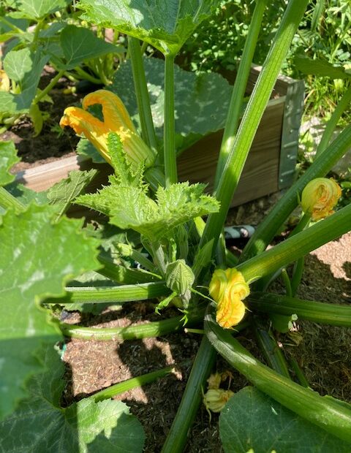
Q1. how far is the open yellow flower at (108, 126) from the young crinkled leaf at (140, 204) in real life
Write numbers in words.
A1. two hundred seventy-four millimetres

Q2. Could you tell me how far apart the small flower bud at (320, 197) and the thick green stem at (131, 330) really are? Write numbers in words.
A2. three hundred sixty-one millimetres

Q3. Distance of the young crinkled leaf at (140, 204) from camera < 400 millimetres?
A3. no

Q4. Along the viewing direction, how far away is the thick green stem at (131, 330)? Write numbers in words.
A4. one thousand one hundred eighty-eight millimetres

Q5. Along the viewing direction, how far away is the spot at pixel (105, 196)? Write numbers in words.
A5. nine hundred twenty-two millimetres

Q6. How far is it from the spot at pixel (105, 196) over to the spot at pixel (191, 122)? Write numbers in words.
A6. four hundred eighty-one millimetres

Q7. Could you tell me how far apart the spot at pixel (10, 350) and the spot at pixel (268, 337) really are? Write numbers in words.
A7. five hundred eleven millimetres

